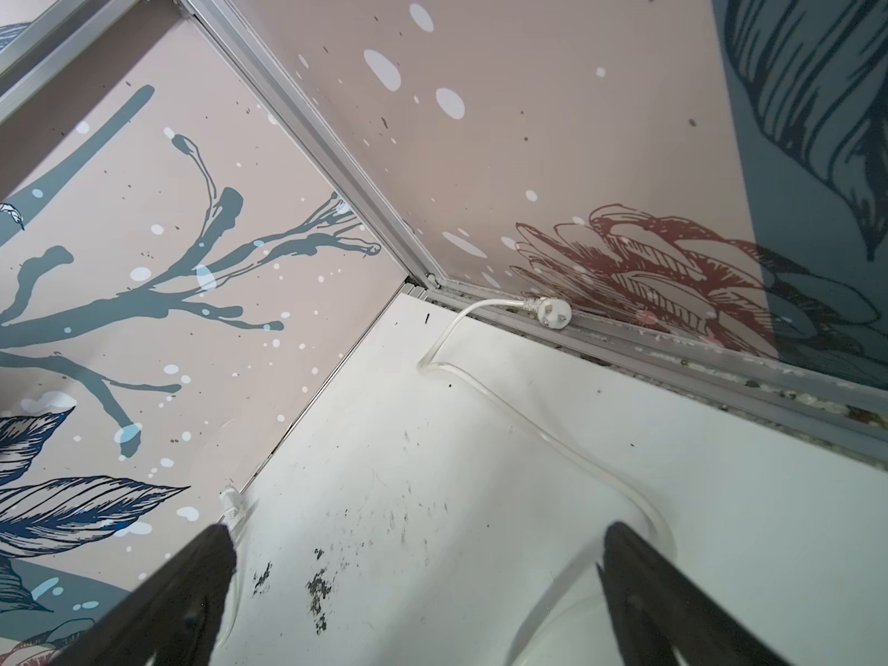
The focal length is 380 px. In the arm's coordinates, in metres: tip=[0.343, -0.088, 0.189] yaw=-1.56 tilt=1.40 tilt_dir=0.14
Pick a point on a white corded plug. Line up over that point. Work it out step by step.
White corded plug: pixel (550, 311)
Where the gripper would land: below the image
Gap right in the image ≈ 0.032 m
Gap up in the image ≈ 0.266 m
Image right, in the arm's axes = (cos(yaw), sin(yaw)) = (cos(-1.56), sin(-1.56)) = (0.011, -1.000)
Image up, in the arm's axes = (-sin(yaw), cos(yaw)) = (1.000, 0.011)
Move = gap right · image right + gap up · image up = 0.032 · (0.011, -1.000) + 0.266 · (1.000, 0.011) = (0.266, -0.029) m
New position = tip + move = (0.343, -0.088) + (0.266, -0.029) = (0.609, -0.117) m
Length of the move = √(0.266² + (-0.029)²) = 0.268 m
Lined up before the move (within 0.02 m)? 0.268 ≥ 0.02, so no
